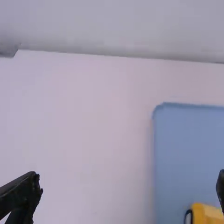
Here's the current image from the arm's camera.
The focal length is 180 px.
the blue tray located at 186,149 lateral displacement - Right by 10.3 cm.
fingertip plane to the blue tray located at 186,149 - 19.0 cm.
